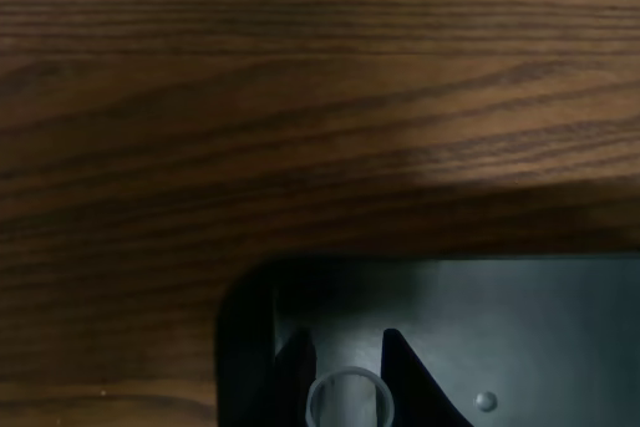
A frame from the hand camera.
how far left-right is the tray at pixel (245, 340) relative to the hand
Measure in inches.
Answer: It comes to 1.6 in to the left.
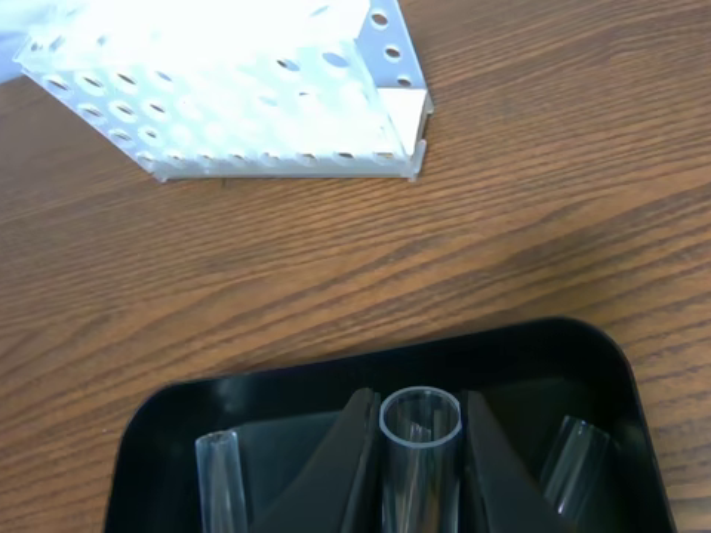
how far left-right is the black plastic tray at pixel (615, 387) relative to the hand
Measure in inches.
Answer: It comes to 2.6 in to the right.
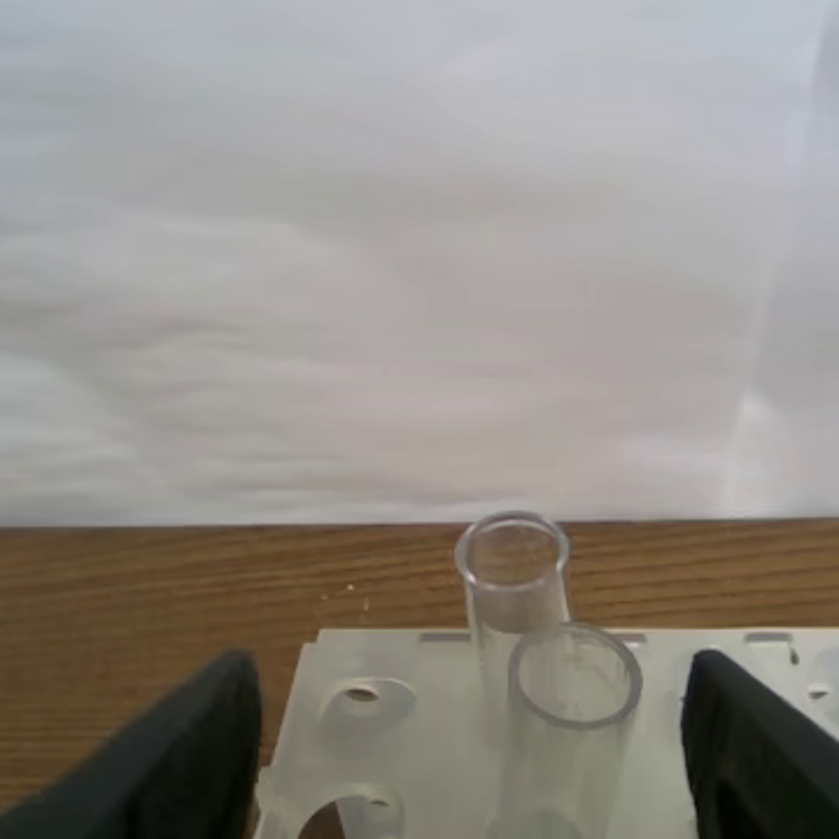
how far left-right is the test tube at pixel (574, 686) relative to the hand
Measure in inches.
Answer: It comes to 0.7 in to the right.
